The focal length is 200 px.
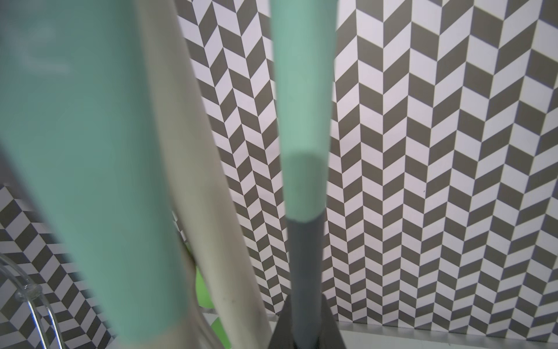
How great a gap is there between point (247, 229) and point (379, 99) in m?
0.274

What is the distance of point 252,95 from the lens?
254 millimetres

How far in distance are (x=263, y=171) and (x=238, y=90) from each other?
108 mm

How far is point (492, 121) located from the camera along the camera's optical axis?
8.36 inches

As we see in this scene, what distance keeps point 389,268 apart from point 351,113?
0.231m

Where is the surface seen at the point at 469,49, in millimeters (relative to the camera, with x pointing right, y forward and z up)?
(176, 196, 129)

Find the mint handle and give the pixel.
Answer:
(302,90)

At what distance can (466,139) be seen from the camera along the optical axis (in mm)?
224

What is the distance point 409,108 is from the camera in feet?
0.742

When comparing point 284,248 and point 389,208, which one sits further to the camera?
point 284,248

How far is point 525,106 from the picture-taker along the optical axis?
0.202 m

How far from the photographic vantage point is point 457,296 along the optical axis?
0.980 ft

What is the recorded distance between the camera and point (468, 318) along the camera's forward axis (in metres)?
0.308

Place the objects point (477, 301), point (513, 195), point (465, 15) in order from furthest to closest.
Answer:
point (477, 301), point (513, 195), point (465, 15)

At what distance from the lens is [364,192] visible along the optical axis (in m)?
0.274

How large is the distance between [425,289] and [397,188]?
0.173 m

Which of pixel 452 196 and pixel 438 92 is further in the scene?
pixel 452 196

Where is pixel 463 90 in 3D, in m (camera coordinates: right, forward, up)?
(0.181, 0.209, 0.096)

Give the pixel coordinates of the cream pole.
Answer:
(193, 151)
